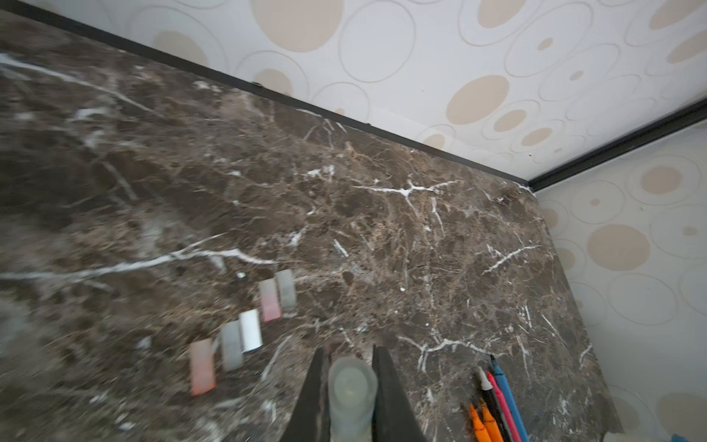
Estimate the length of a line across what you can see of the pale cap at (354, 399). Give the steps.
True size ≈ 1.3 cm
Opposite edges: (328, 399), (375, 399)
Apparent size = 375 − 328 = 47 px
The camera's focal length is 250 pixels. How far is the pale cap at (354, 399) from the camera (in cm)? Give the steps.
Depth = focal length × true size ÷ apparent size = 250 × 1.3 ÷ 47 = 6.9 cm
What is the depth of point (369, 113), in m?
0.435
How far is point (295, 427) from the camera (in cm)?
5.6
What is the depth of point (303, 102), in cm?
38.3
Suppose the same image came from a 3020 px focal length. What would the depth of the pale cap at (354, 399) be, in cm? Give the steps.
Depth = focal length × true size ÷ apparent size = 3020 × 1.3 ÷ 47 = 83.5 cm
